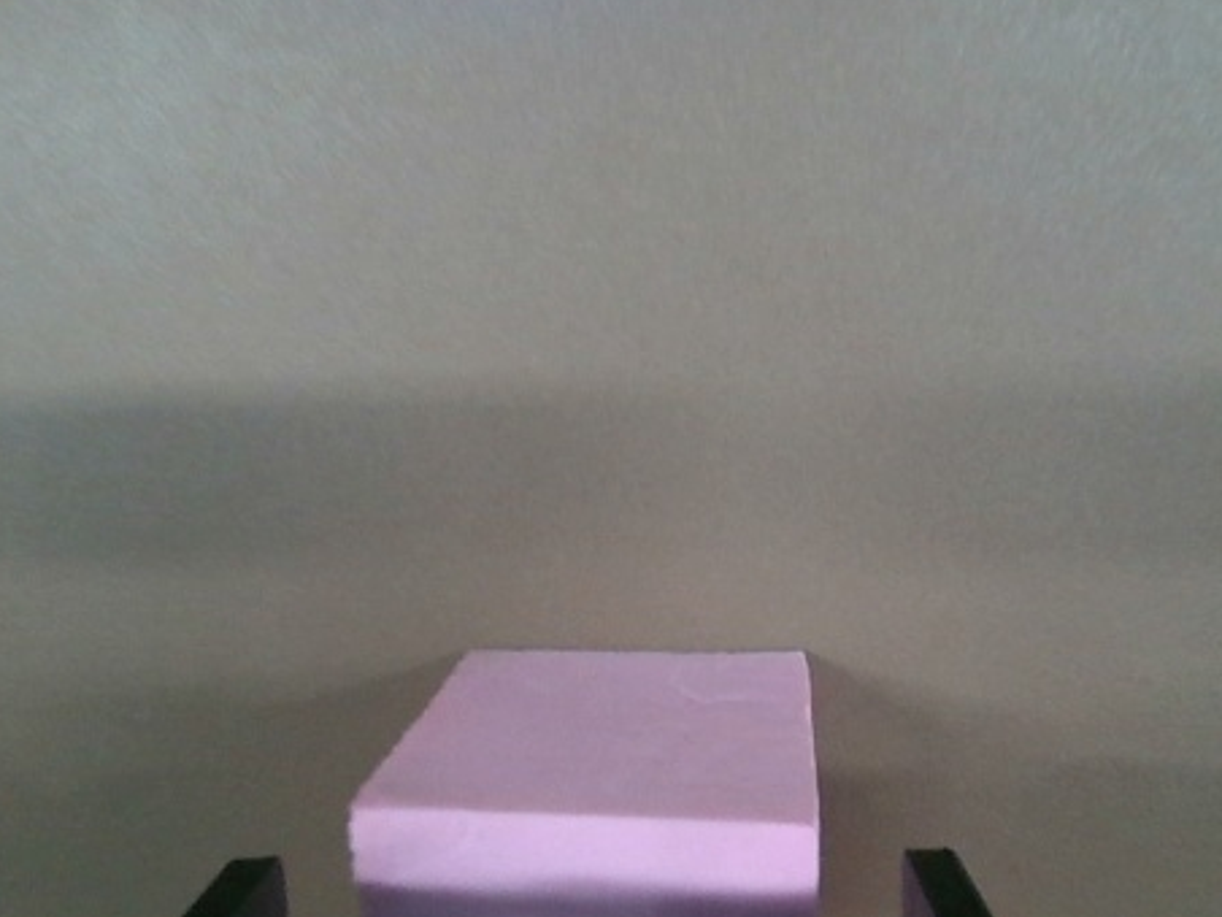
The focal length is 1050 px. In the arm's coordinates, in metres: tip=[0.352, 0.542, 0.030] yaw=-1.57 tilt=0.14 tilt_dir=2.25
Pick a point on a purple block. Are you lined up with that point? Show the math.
Purple block: pixel (588, 834)
Where the gripper would land: (600, 866)
Offset right in the image ≈ 0.004 m
Offset up in the image ≈ 0.023 m
Image right, in the arm's axes = (cos(yaw), sin(yaw)) = (cos(-1.57), sin(-1.57)) = (0.001, -1.000)
Image up, in the arm's axes = (-sin(yaw), cos(yaw)) = (1.000, 0.001)
Move = offset right · image right + offset up · image up = 0.004 · (0.001, -1.000) + 0.023 · (1.000, 0.001) = (0.023, -0.004) m
Target = tip + move = (0.352, 0.542) + (0.023, -0.004) = (0.375, 0.538) m
Length of the move = √(0.023² + (-0.004)²) = 0.023 m
Lined up (within 0.02 m)? 0.023 ≥ 0.02, so no
